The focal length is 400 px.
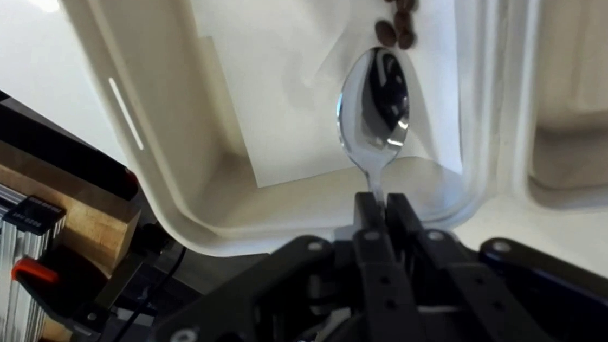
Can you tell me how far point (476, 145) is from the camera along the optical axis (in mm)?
178

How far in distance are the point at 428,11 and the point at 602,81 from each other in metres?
0.095

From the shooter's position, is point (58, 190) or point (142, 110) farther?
point (58, 190)

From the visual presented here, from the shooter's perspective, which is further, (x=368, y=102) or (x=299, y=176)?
(x=299, y=176)

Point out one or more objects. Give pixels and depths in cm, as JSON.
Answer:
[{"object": "beans", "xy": [404, 21], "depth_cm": 17.8}, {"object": "spoon", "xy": [375, 117], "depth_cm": 17.7}]

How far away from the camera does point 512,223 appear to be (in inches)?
8.97

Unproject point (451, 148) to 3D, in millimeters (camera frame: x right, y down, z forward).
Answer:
(72, -11, 194)

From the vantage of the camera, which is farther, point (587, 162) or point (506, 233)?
point (506, 233)

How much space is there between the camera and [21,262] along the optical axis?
1.250 ft

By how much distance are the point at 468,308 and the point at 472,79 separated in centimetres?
11.6

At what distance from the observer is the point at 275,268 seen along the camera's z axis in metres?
0.108

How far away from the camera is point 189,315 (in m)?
0.090

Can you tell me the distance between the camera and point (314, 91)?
0.204m

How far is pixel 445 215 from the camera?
0.611 ft

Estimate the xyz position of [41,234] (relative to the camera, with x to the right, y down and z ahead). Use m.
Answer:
(-0.242, 0.059, 0.369)

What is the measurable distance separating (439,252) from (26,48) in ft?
0.759

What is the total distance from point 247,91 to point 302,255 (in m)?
0.119

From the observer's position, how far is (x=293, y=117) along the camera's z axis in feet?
0.697
